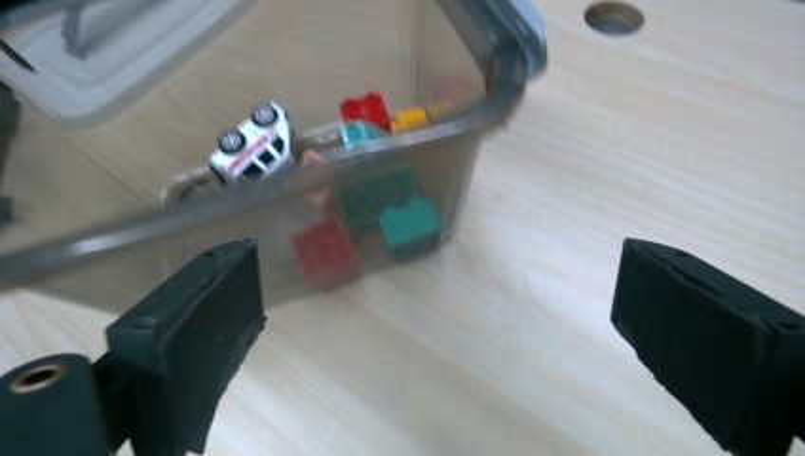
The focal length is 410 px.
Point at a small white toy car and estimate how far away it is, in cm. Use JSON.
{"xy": [253, 154], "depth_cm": 25.9}
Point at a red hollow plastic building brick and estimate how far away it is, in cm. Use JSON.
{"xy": [323, 246], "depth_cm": 20.4}
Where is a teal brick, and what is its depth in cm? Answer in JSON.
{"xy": [409, 223], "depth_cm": 21.9}
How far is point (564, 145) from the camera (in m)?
0.295
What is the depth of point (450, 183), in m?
0.200
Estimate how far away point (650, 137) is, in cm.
29.2
